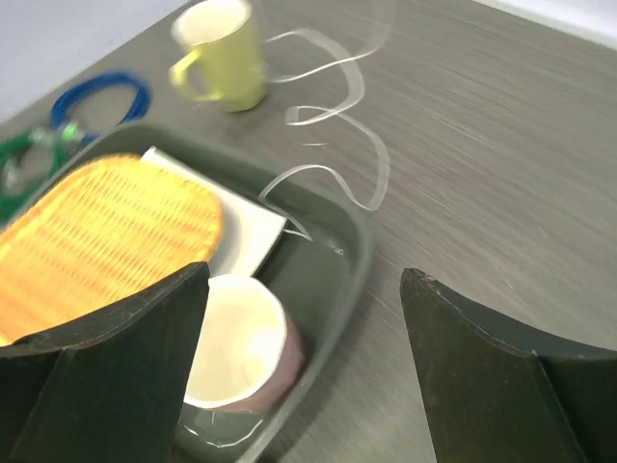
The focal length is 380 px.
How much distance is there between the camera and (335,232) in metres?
0.357

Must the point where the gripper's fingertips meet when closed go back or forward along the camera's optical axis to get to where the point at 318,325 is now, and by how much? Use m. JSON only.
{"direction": "forward", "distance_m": 0.186}

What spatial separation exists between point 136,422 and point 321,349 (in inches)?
7.42

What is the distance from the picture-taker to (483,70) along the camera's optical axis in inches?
18.12

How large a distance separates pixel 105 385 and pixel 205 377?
16.3 centimetres

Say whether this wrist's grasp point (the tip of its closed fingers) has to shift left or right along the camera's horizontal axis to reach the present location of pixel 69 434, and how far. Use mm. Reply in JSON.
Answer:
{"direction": "left", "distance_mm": 41}

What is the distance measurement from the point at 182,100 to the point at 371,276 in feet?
1.227

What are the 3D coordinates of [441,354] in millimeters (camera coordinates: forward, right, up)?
(107, 37, -35)

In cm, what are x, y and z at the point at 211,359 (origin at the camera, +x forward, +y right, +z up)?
(23.9, -6.3, -8.2)

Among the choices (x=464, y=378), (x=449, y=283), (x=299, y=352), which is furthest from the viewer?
(x=449, y=283)

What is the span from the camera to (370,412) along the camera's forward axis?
300 millimetres

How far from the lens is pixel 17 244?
1.155ft

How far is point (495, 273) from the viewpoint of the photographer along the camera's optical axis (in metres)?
0.337

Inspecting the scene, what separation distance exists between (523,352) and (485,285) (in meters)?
0.292

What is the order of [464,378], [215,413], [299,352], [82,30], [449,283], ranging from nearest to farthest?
[464,378] → [299,352] → [215,413] → [449,283] → [82,30]

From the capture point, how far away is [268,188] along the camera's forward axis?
376 mm

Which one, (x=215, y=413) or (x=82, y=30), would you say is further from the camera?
(x=82, y=30)

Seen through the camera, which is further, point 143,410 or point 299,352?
point 299,352

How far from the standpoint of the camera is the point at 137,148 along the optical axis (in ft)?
1.440

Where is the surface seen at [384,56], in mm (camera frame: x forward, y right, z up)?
(504, 100, 234)

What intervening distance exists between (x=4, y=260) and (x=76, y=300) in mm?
92

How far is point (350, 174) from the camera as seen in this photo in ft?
1.373

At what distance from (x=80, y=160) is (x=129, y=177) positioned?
81 mm

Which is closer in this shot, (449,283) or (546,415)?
(546,415)

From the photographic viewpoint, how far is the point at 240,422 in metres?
0.295

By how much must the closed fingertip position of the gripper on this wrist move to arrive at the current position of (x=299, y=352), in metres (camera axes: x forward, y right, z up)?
(0.121, -0.005, -0.069)

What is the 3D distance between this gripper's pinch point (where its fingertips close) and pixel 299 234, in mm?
231
